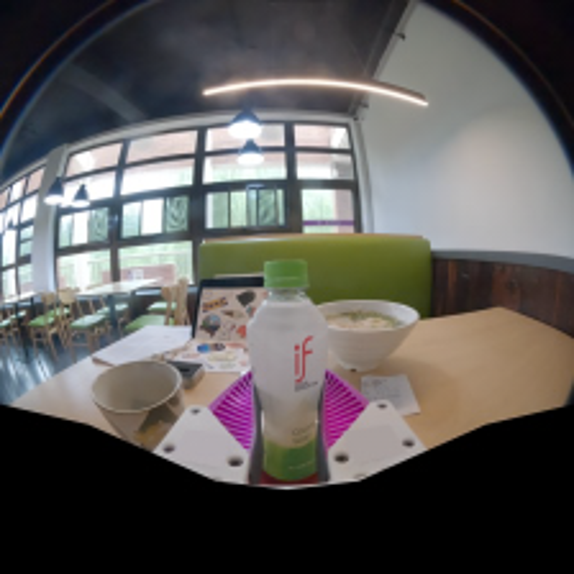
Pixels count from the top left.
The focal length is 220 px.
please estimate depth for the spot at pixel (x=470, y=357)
About 32.2cm.

